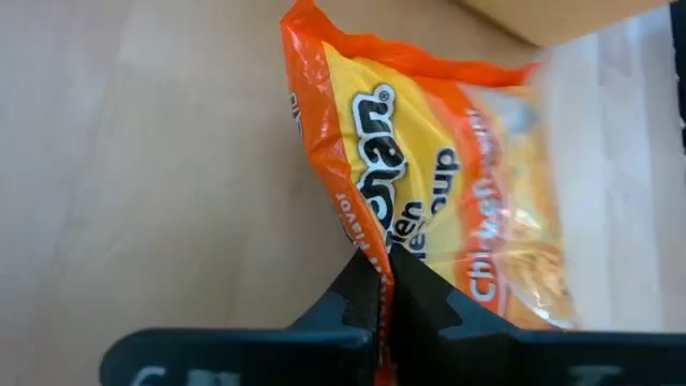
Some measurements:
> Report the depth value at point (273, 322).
I'd say 106 millimeters.
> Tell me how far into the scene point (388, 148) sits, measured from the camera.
Looks like 100 millimeters.
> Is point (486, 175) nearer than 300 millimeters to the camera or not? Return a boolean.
true
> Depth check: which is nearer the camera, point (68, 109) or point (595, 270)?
That would be point (68, 109).
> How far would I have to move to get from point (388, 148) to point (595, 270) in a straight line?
I get 152 millimeters.
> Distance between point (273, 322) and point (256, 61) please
Just about 85 millimeters.
